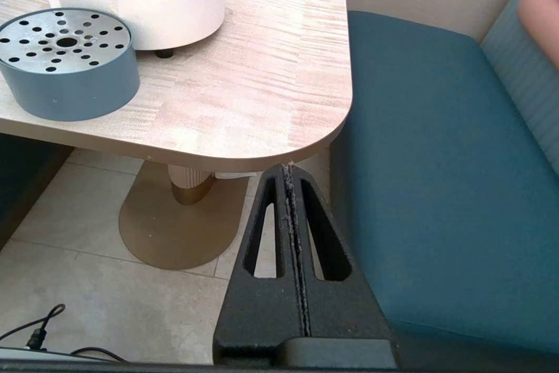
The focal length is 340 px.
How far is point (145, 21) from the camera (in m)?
0.358
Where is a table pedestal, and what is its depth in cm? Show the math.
Pixel: (176, 235)
Edge pixels: (121, 209), (237, 228)
Span in pixels = √((237 - 121)² + (228 - 209)²) = 118 px
Physical span ≈ 39.5 cm
Distance from the camera = focal length · physical span / span in pixels = 340 · 39.5 / 118 = 113.8 cm
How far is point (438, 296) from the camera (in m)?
0.559
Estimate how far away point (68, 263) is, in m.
1.002
